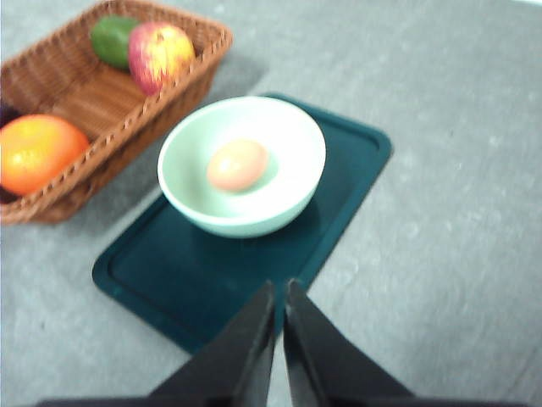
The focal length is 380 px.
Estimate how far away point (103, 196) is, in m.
0.370
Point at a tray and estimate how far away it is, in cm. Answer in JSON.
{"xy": [183, 277], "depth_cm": 31.1}
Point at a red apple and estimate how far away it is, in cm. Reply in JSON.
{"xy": [161, 48], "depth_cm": 38.0}
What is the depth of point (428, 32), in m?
0.495
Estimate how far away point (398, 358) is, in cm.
26.8
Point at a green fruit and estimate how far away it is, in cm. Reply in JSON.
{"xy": [110, 34], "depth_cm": 42.6}
